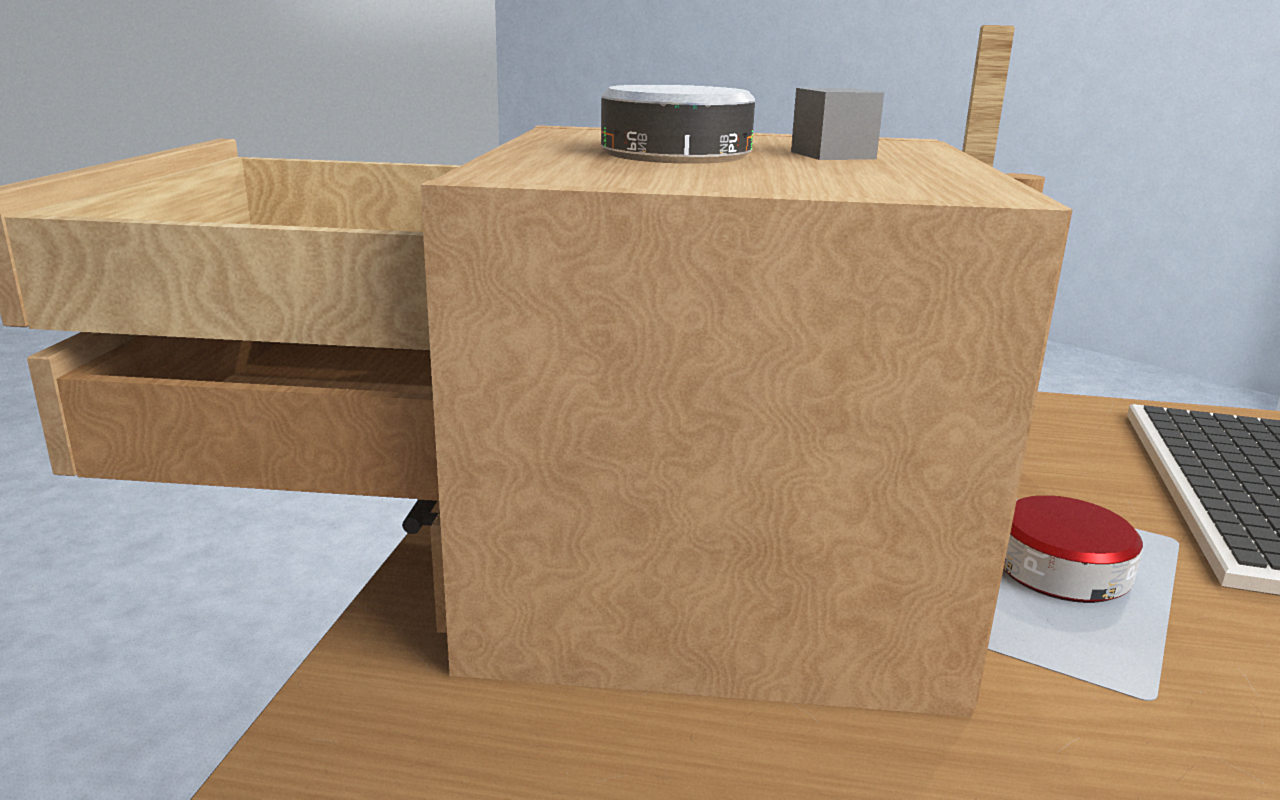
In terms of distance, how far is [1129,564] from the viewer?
577 mm

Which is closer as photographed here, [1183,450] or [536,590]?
[536,590]

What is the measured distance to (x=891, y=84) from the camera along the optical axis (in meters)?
3.871

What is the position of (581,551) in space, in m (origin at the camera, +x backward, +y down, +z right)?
(-0.469, 0.075, -0.029)

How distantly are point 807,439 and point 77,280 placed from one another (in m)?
0.362

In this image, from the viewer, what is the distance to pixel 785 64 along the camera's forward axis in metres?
4.213

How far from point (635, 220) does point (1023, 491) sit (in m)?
0.463

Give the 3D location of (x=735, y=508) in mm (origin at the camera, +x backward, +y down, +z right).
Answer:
(-453, 52, 46)

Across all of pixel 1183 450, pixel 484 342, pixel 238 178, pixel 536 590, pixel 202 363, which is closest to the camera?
pixel 484 342

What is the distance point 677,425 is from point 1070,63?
3505 millimetres

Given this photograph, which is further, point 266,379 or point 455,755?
point 266,379

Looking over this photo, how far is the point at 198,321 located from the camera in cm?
46.4

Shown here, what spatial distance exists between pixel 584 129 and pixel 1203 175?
3.201 m

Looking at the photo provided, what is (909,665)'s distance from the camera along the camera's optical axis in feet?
1.564

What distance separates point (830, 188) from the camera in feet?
1.414

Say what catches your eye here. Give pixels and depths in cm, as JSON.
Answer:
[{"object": "can", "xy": [677, 123], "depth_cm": 48.6}]

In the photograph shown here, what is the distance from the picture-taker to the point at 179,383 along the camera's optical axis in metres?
0.481

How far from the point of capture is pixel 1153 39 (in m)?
3.155
